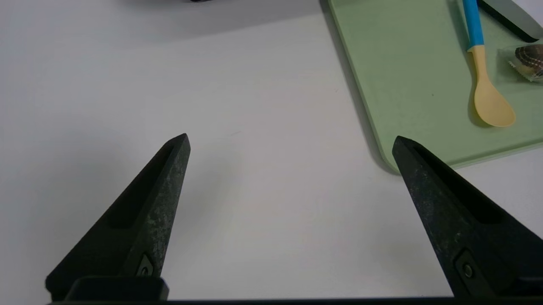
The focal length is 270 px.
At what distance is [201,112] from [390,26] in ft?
0.831

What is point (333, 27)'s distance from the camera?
33.8cm

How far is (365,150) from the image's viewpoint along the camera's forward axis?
300mm

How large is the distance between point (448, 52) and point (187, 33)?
0.319m

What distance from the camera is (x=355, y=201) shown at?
28.7 centimetres

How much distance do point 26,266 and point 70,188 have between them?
8.1 centimetres

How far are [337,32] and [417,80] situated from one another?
111 mm

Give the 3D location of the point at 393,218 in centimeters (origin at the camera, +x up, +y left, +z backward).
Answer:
(-6.7, -12.7, -28.3)

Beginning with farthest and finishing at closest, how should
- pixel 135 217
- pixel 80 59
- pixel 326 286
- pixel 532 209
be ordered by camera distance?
pixel 80 59 > pixel 532 209 > pixel 326 286 > pixel 135 217

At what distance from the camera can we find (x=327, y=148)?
300 mm

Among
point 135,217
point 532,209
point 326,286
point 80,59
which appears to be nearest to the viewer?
point 135,217

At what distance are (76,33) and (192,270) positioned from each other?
312 millimetres

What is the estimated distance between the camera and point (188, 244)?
0.895 ft

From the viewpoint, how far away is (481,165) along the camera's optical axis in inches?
11.75

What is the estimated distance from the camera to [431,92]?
0.316m

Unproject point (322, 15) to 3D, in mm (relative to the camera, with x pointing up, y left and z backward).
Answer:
(175, -65, -342)

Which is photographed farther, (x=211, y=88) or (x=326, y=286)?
(x=211, y=88)

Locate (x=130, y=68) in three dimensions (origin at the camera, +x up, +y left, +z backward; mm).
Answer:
(101, 165, -319)

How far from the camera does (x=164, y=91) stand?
1.026 ft

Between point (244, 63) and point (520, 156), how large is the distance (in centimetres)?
33.0

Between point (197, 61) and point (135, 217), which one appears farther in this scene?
point (197, 61)

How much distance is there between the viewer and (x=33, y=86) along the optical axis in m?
0.311

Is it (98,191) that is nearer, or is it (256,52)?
(98,191)
